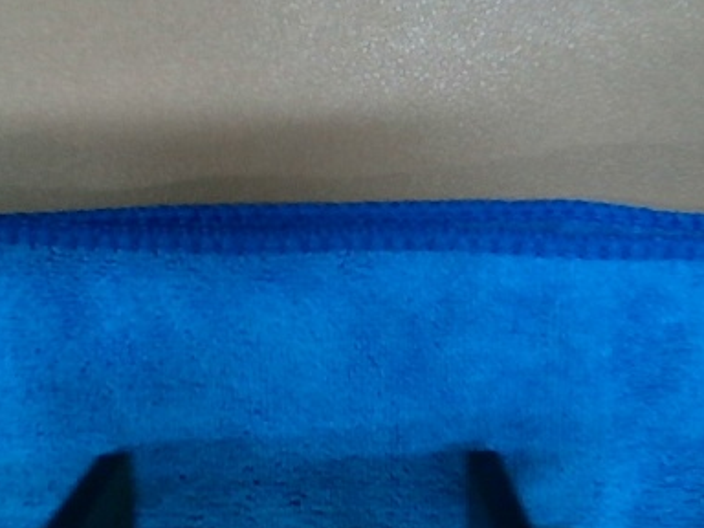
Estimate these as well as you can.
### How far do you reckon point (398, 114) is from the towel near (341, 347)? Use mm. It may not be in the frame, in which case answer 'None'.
48 mm

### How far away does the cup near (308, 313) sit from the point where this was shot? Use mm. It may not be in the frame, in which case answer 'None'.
None

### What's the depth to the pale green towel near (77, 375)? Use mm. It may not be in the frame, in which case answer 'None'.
None

